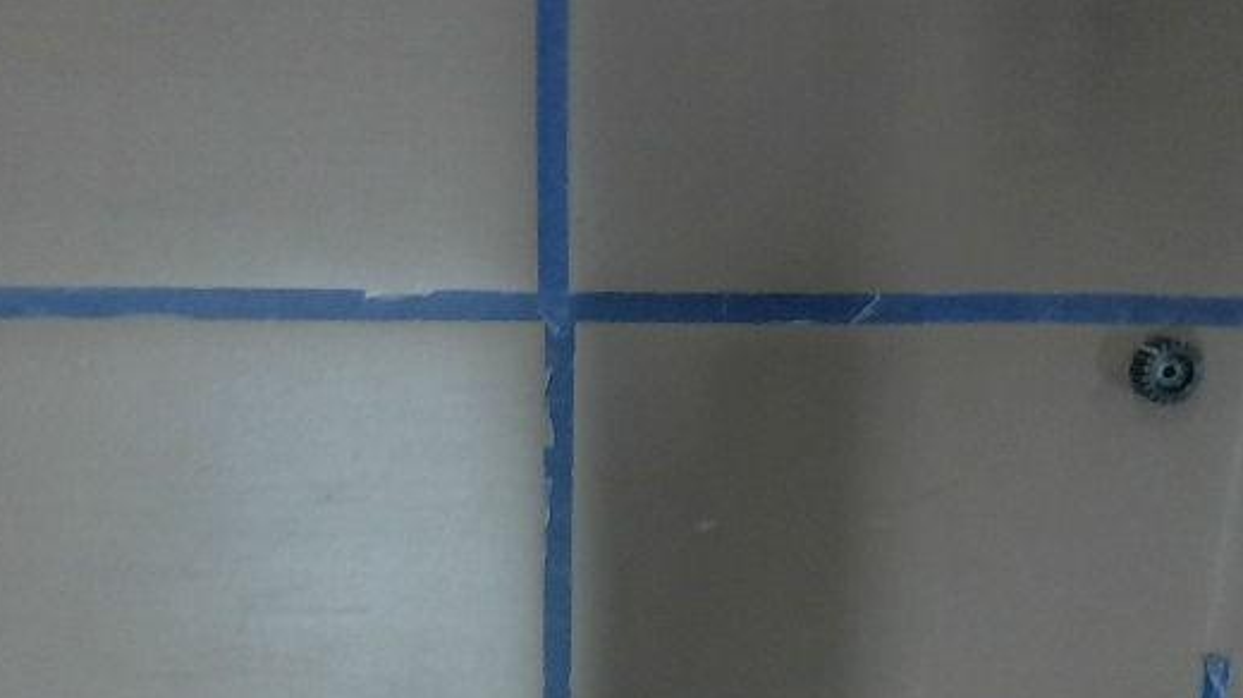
Please work out how wide the small black bearing gear at (1167, 364) is. [cm] Leave out the unit.
=> 2.5
Camera-to-small black bearing gear at (1167, 364) range in cm? Leave out the unit.
=> 37.6
